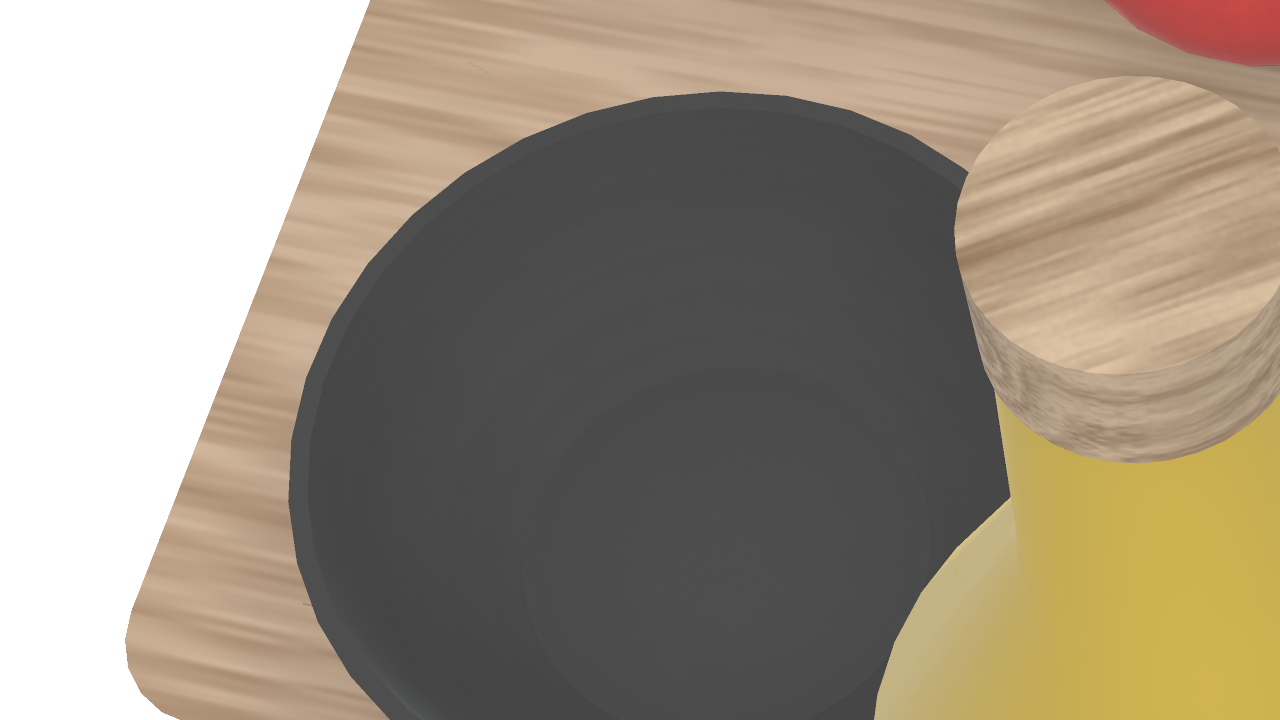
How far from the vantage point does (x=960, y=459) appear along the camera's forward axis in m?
0.725

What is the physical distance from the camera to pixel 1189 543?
1.404 ft

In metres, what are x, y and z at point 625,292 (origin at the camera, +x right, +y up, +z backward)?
(-0.002, 0.011, -0.744)

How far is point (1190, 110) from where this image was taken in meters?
0.409

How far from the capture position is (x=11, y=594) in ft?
5.364

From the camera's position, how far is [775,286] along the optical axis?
74.1 cm

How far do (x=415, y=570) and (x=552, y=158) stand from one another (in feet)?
0.223

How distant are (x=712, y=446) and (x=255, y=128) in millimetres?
986

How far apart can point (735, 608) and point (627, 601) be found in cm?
1.7

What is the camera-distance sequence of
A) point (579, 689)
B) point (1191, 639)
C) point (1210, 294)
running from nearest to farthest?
point (1210, 294) → point (1191, 639) → point (579, 689)

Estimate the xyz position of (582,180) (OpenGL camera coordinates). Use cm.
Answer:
(-0.9, 2.8, -73.3)

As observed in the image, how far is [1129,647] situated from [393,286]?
29.2cm

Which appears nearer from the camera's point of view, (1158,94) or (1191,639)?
(1158,94)

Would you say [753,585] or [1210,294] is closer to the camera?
[1210,294]

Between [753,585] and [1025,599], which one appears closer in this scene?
[1025,599]

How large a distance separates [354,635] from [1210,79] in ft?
0.573

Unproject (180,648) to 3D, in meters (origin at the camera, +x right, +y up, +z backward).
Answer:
(-0.074, -0.046, -0.745)

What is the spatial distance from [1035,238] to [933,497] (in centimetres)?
32.3

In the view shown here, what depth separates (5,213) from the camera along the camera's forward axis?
171.1 cm

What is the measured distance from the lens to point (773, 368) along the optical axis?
744mm

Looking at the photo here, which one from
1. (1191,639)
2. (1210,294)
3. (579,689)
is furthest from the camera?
(579,689)

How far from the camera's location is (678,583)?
730 mm

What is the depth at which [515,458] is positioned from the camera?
0.740 meters
